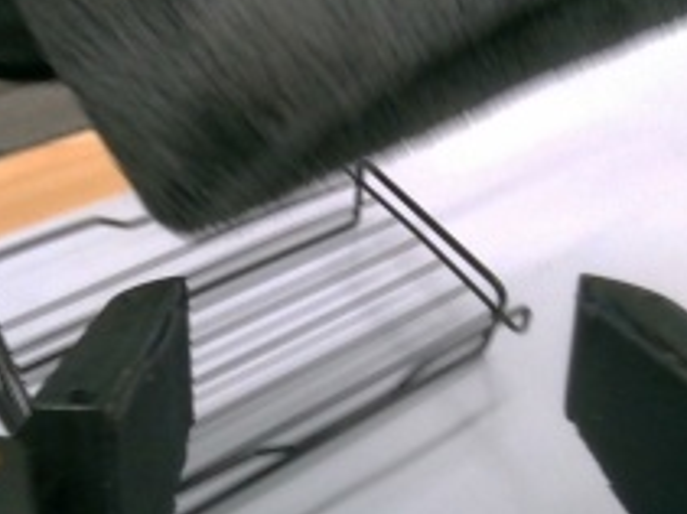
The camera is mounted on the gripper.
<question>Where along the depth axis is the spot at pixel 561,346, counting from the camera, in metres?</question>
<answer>Approx. 0.350 m.</answer>
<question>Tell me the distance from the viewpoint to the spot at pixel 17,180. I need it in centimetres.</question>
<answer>Approx. 43.9 cm.</answer>
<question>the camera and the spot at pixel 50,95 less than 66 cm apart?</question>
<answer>Nope.</answer>
